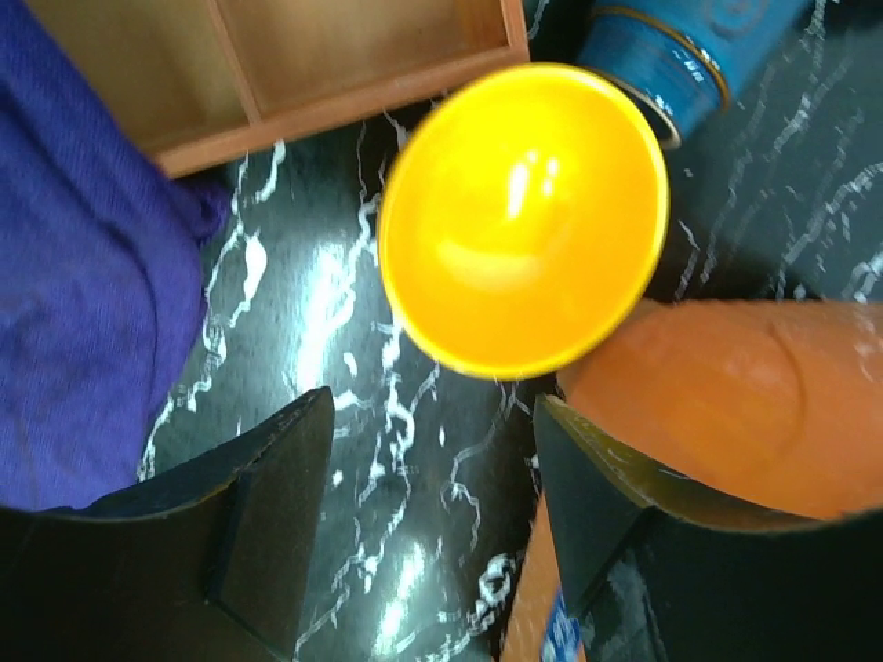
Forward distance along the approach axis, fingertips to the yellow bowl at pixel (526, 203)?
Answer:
102 millimetres.
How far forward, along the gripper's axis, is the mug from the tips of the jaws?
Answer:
105 millimetres.
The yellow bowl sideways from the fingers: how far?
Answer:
35 millimetres to the right.
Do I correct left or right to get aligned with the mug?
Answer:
Right.
